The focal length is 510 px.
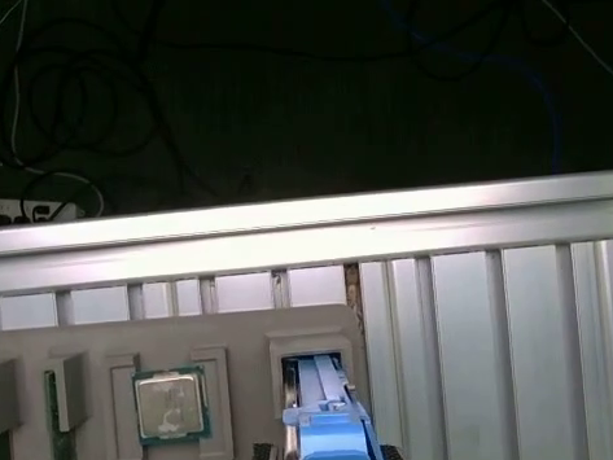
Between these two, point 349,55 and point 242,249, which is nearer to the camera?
point 242,249

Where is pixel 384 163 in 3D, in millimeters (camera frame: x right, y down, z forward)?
(169, -143, 1135)

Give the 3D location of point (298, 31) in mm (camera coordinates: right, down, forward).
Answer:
(-18, -430, 1145)

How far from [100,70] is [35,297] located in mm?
984

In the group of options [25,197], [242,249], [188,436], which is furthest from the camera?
[25,197]

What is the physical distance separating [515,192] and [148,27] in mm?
1051

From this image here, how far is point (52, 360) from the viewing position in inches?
9.71

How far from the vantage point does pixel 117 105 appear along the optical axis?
44.25 inches

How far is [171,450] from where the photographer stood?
26.2 centimetres

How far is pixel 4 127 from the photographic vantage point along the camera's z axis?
3.664 feet

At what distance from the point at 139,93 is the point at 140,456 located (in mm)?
1005

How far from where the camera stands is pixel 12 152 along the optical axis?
1113mm

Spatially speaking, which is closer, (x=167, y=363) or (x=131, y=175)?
(x=167, y=363)

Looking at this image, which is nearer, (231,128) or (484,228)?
(484,228)

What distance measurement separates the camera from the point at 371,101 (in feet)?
3.750

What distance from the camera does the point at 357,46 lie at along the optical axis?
114.9 cm

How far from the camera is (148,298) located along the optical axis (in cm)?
27.7

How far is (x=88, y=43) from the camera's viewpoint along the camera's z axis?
113.3 cm

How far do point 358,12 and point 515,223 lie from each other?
0.983 meters

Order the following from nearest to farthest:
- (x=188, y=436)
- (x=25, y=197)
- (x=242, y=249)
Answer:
(x=188, y=436)
(x=242, y=249)
(x=25, y=197)

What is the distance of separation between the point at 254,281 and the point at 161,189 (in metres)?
0.887

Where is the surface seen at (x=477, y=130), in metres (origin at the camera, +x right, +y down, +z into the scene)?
(0.375, -0.218, 1.150)

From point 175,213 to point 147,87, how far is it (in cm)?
93.9
